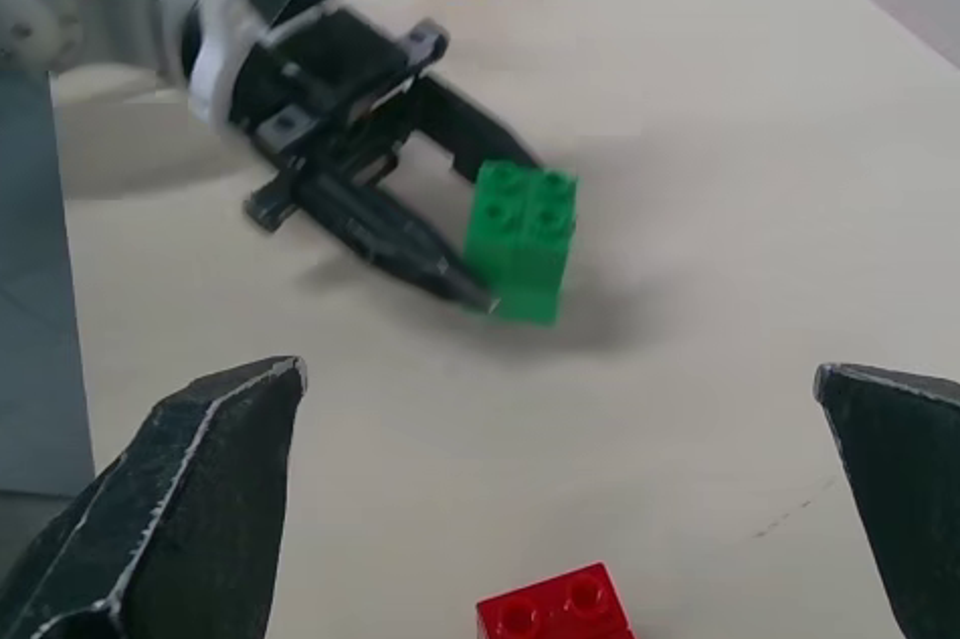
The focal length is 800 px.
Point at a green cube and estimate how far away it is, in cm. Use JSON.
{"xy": [522, 215], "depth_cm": 24.0}
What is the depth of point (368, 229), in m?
0.245
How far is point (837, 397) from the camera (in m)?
0.098
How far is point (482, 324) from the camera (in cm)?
26.6
